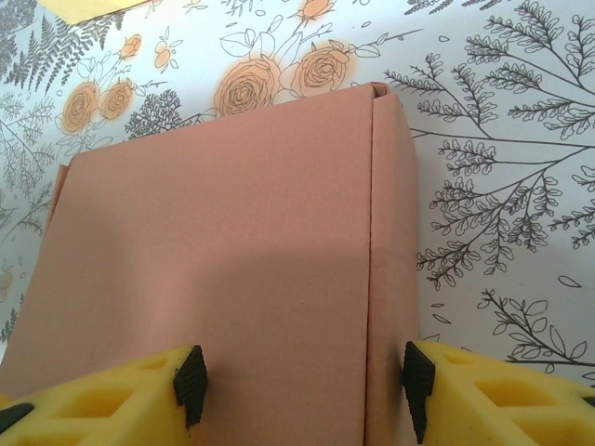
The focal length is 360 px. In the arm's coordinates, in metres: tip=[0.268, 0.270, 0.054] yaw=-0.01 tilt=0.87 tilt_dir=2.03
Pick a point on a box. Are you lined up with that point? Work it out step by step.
Box: at (223, 242)
Where the gripper would land, going straight down: (304, 361)
Gap right in the picture ≈ -0.022 m
Gap up in the picture ≈ 0.033 m
Picture right, in the arm's axes = (cos(yaw), sin(yaw)) = (cos(-0.01), sin(-0.01)) = (1.000, -0.010)
Picture up, in the arm's axes = (-sin(yaw), cos(yaw)) = (0.010, 1.000)
Move = gap right · picture right + gap up · picture up = -0.022 · (1.000, -0.010) + 0.033 · (0.010, 1.000) = (-0.022, 0.033) m
New position = tip + move = (0.268, 0.270) + (-0.022, 0.033) = (0.246, 0.303) m
Distance to move = √((-0.022)² + 0.033²) = 0.040 m
Lined up (within 0.02 m)? 0.040 ≥ 0.02, so no
